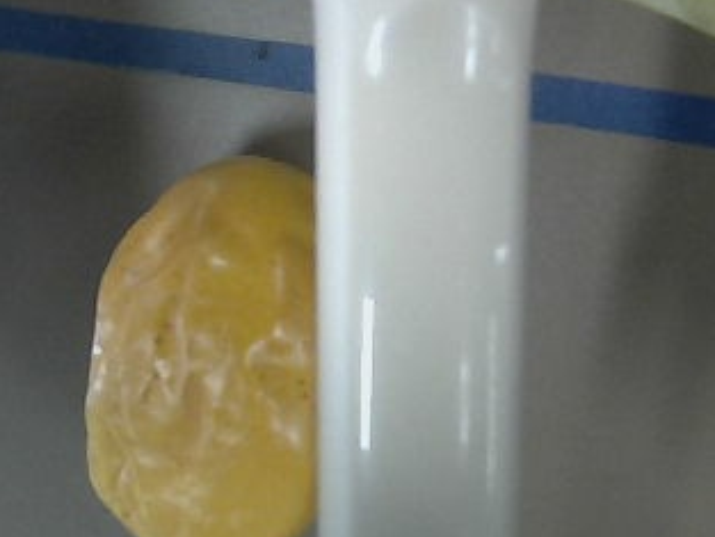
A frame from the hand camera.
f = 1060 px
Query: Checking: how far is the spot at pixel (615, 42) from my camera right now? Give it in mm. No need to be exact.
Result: That's 218 mm.
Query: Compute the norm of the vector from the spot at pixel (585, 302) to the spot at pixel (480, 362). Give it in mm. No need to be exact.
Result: The distance is about 125 mm.
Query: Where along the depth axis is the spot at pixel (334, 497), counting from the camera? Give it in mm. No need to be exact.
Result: 124 mm, roughly.
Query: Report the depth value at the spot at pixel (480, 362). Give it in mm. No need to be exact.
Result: Roughly 119 mm.
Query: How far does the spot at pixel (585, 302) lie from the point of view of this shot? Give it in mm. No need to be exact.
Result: About 238 mm from the camera.
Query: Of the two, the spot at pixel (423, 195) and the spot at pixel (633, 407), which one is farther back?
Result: It would be the spot at pixel (633, 407).
